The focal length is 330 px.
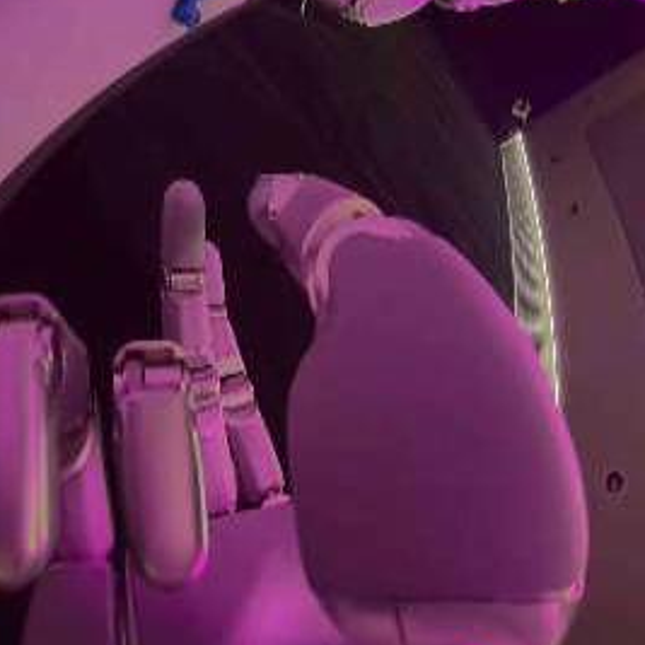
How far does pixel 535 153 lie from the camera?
2.332 metres

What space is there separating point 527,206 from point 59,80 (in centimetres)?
283.3

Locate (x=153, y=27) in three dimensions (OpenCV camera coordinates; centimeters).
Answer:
(-13.8, -20.0, 20.7)

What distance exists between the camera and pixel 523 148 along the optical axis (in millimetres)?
2476

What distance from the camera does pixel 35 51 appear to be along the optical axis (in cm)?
10.9

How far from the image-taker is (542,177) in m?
2.202

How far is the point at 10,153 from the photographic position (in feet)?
0.453

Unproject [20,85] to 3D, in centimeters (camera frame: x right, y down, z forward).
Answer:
(-16.6, -10.7, 11.4)

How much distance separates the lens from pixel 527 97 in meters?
2.357

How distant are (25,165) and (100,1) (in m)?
0.108

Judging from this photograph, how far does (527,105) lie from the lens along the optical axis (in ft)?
7.859

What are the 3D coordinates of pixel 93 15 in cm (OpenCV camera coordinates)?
(-13.8, -15.3, 13.4)

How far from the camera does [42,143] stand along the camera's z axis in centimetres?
16.7

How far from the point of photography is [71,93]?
16.6 centimetres

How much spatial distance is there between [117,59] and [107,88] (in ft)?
0.082
